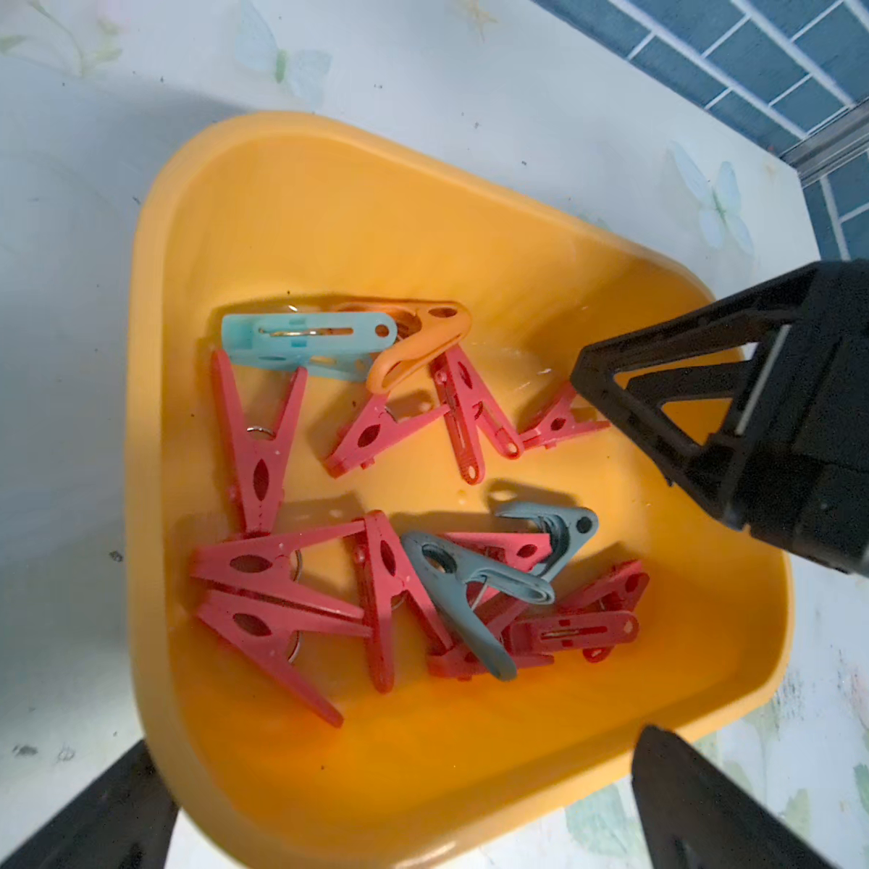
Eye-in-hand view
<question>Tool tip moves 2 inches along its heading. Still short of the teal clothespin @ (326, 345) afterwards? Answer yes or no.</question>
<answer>Yes.</answer>
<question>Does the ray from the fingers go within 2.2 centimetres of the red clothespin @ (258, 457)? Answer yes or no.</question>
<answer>No.</answer>
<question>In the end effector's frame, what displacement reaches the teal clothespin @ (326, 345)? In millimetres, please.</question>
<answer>Shift 27 millimetres to the left, 46 millimetres up and 104 millimetres forward.</answer>
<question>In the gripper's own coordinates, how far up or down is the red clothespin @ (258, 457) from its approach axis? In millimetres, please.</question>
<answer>For the arm to point straight at the red clothespin @ (258, 457), its up/down shift in the gripper's own frame is 20 millimetres up.</answer>
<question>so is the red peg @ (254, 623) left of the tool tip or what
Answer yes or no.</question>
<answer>Yes.</answer>
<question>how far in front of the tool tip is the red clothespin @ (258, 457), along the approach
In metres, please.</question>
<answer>0.076 metres more.</answer>
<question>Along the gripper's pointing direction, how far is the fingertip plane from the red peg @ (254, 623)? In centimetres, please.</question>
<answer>About 4.9 centimetres, forward only.</answer>
